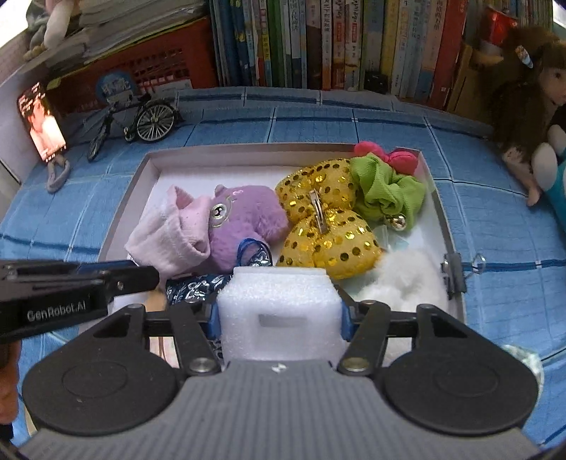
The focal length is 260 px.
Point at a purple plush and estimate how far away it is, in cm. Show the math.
Pixel: (248, 211)
Edges: (209, 228), (288, 230)
Apparent size = sqrt((288 - 209)^2 + (230 - 228)^2) = 79 px
Actual size: about 6.2 cm
Distance from the camera = focal length * actual size / apparent size = 260 * 6.2 / 79 = 20.4 cm
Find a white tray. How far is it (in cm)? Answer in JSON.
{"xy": [197, 170], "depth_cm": 27.9}
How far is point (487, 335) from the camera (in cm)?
16.6
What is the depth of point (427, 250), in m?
0.208
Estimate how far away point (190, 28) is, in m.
0.263
